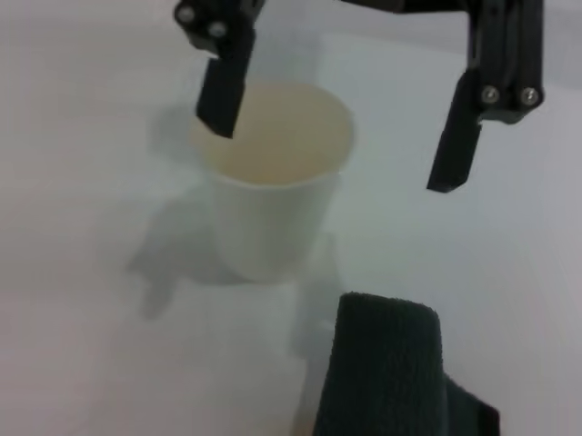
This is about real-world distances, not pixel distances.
How far do you reckon the spot at column 200, row 234 is from the spot at column 69, row 274?
~6.6 cm
Who's closer to the camera, the spot at column 211, row 154 or the spot at column 50, row 287?
The spot at column 211, row 154
What's the distance from my viewpoint to the spot at column 200, row 234?
~29.1 cm
Would the spot at column 550, row 38 be farther from the viewpoint than the spot at column 451, row 334? (Y/N)
Y
farther from camera: the spot at column 323, row 78 than the spot at column 69, row 274? (Y/N)
Y
